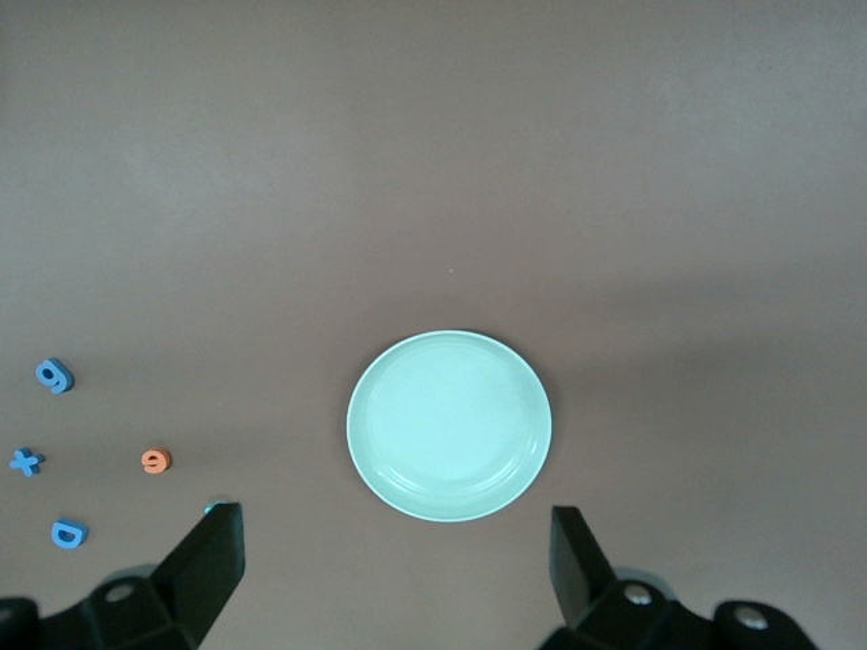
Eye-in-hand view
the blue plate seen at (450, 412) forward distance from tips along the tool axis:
14.0 inches.
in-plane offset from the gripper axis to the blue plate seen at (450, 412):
Right 1.1 inches, down 2.6 inches.
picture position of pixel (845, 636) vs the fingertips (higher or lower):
Lower.
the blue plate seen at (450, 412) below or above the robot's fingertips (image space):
Above.
